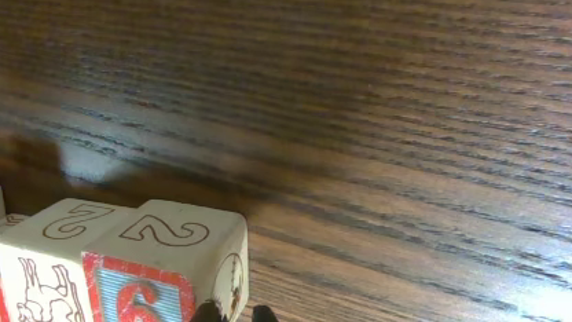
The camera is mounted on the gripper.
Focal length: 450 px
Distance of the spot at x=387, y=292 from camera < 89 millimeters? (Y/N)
N
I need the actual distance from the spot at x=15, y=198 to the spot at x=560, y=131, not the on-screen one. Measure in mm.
154 millimeters
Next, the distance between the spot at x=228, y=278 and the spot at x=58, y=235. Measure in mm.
45 millimeters
